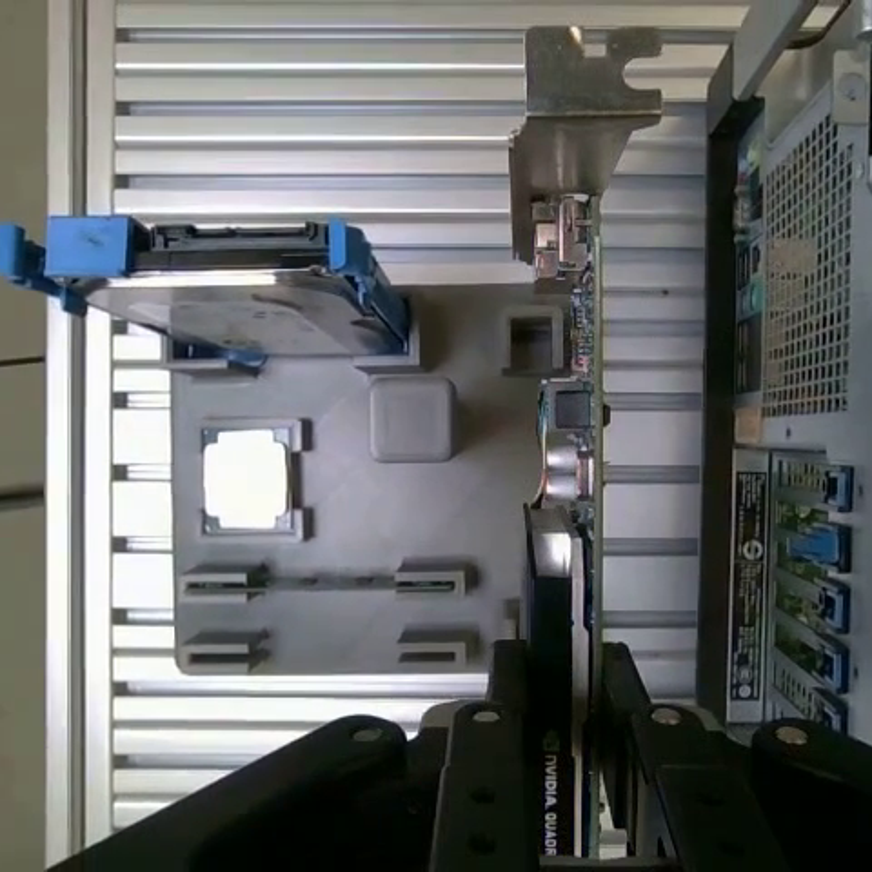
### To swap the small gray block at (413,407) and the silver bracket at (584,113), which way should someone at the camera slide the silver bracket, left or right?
Left.

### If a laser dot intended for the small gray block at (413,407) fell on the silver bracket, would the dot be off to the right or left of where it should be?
Right.

